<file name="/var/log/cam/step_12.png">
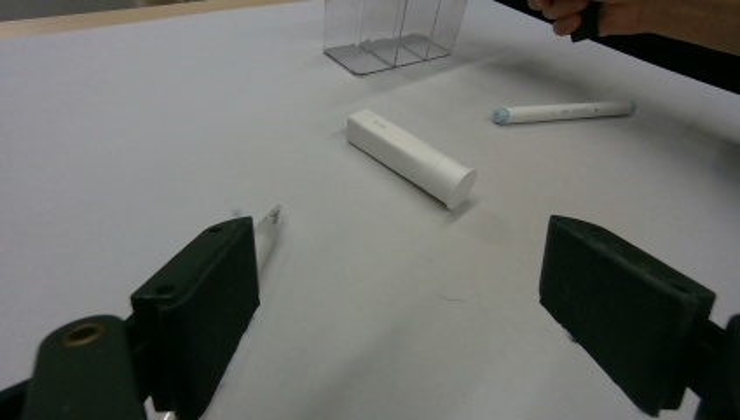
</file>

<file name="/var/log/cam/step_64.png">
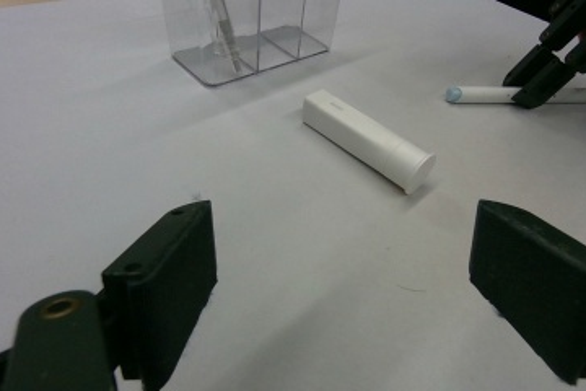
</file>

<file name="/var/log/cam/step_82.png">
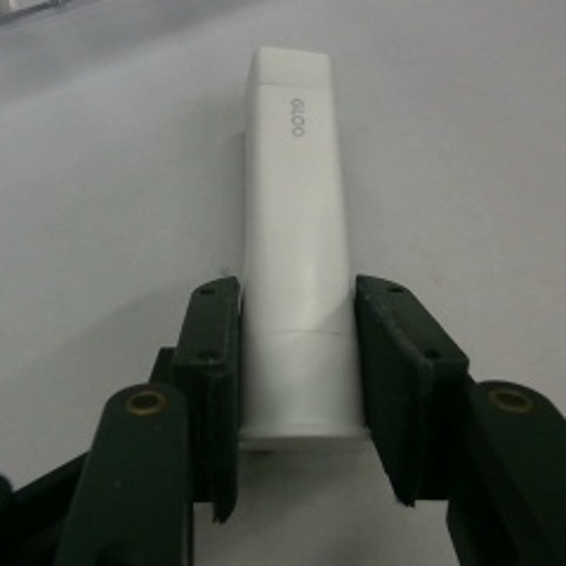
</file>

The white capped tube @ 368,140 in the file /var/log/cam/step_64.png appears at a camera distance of 0.209 m.
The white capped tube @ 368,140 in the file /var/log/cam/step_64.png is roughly 0.024 m across.
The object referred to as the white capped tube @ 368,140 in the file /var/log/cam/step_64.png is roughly 0.090 m long.
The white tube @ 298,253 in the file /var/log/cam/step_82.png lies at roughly 0.088 m from the camera.
